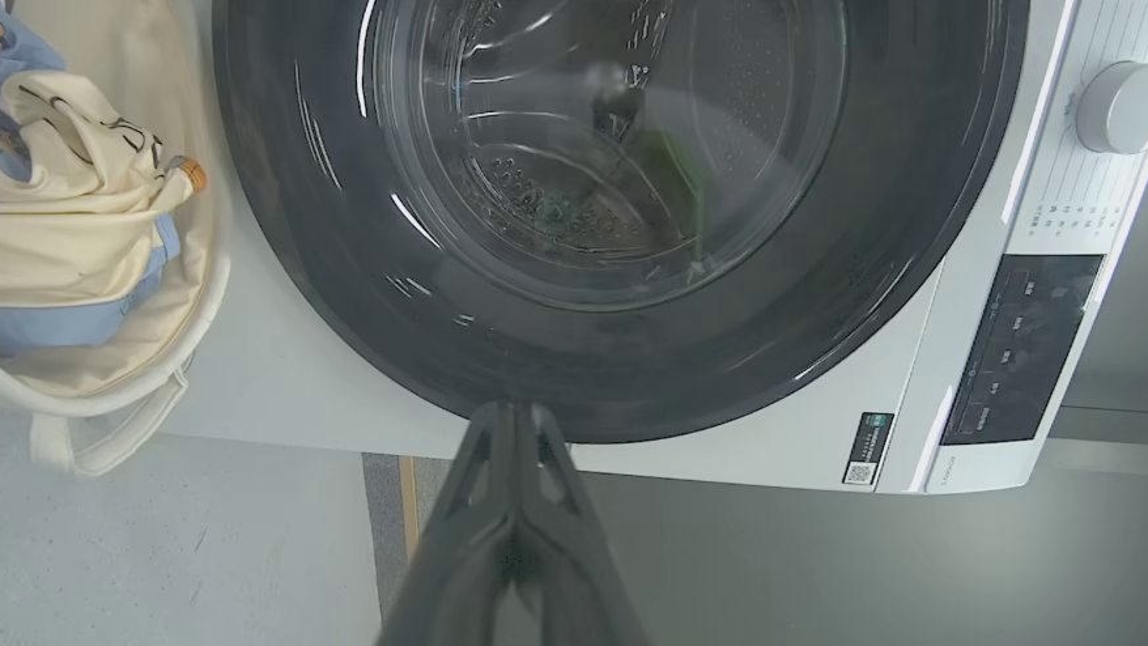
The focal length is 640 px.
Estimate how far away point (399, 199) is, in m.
0.47
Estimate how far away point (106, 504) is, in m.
0.64
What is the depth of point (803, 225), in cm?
44.3
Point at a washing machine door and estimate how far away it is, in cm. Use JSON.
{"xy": [613, 143], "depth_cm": 46.8}
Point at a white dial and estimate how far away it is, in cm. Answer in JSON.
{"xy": [1123, 105], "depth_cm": 38.5}
